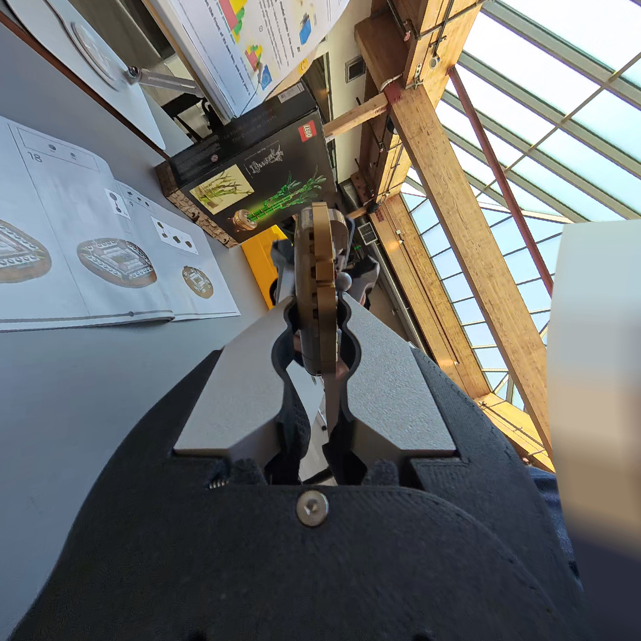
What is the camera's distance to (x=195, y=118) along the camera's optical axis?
361.6 centimetres

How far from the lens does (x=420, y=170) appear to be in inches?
173.95

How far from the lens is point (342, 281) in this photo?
24.5 centimetres

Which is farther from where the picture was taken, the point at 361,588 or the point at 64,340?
the point at 64,340

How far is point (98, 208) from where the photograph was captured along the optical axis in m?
0.250

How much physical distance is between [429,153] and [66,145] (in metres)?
5.244

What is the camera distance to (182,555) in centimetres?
4.5

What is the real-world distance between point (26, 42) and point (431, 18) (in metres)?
4.859

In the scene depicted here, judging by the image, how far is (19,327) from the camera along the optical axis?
0.534 feet

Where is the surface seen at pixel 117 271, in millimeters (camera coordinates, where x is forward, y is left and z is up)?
(242, 183, 44)

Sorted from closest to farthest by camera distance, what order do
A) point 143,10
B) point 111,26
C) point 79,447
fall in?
point 79,447, point 111,26, point 143,10

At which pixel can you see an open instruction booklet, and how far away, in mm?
(104,242), 242 mm

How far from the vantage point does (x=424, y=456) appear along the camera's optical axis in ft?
0.205

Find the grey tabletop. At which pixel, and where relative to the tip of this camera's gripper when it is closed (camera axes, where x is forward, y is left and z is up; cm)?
(69, 399), offset (2.0, 16.0, -6.5)

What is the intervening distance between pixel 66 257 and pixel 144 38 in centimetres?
515.6

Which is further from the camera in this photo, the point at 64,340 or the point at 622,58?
the point at 622,58

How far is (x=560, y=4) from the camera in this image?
3200mm

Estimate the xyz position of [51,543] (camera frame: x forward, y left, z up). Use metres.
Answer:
(0.137, 0.137, -0.114)

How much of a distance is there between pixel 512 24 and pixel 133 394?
5.765m
